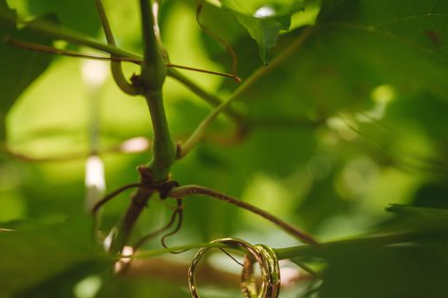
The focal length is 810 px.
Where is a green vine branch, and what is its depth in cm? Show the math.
Position in the image: (243, 206)
Endpoints: (175, 188), (318, 242)
Apparent span = √((318 − 175)² + (242 − 188)²) = 153 px
Physical span ≈ 4.1 cm
Distance = focal length × physical span / apparent span = 810 × 4.1 / 153 = 21.7 cm
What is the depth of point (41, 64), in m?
0.258
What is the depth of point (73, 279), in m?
0.236
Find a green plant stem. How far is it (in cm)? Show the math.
Position in the image: (310, 249)
Endpoints: (133, 254), (446, 233)
Apparent span = √((446 − 133)² + (254 − 233)²) = 314 px
Physical span ≈ 8.5 cm
Distance = focal length × physical span / apparent span = 810 × 8.5 / 314 = 21.9 cm
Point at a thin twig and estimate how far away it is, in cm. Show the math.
Position in the image: (111, 59)
Endpoints: (5, 39), (241, 80)
Apparent span = √((241 − 5)² + (80 − 39)²) = 240 px
Physical span ≈ 6.4 cm
Distance = focal length × physical span / apparent span = 810 × 6.4 / 240 = 21.6 cm
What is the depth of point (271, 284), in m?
0.206
